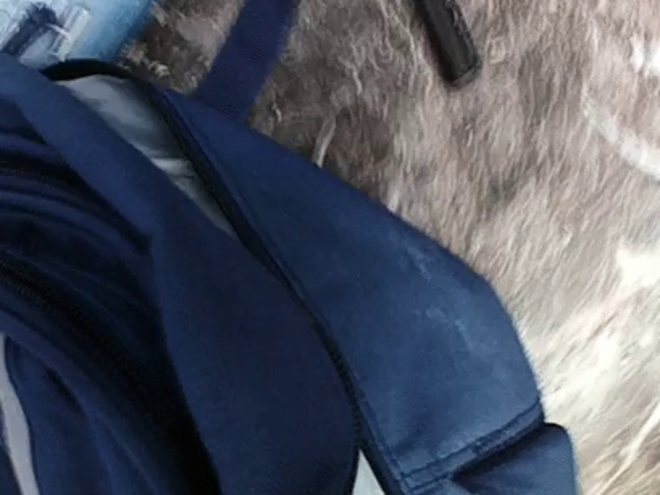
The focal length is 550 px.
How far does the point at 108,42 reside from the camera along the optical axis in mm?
206

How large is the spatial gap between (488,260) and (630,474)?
0.360ft

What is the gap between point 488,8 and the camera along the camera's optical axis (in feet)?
0.637

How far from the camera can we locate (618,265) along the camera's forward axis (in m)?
0.192

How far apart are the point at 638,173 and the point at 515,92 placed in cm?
5.6

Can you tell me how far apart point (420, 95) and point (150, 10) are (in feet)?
0.395

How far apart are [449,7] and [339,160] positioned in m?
0.073

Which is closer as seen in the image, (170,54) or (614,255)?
(614,255)

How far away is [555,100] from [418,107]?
5.3cm

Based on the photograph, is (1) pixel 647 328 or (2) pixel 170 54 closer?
(1) pixel 647 328

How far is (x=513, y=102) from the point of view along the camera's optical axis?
0.641 feet

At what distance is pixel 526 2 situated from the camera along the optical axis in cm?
19.1

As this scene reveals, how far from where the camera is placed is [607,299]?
7.61 inches

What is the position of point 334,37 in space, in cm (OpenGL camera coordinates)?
(0.3, 8.1, -20.6)

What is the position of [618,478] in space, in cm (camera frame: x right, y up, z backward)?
(12.2, -9.2, -19.5)

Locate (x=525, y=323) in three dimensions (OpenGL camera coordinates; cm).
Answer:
(7.4, -2.8, -19.9)

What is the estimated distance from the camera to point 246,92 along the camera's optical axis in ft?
0.697

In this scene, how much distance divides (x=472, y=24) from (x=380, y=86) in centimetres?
4.4

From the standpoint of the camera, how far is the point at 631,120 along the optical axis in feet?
0.614

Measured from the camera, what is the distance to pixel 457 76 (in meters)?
0.196

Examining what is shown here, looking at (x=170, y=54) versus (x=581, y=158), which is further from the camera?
(x=170, y=54)
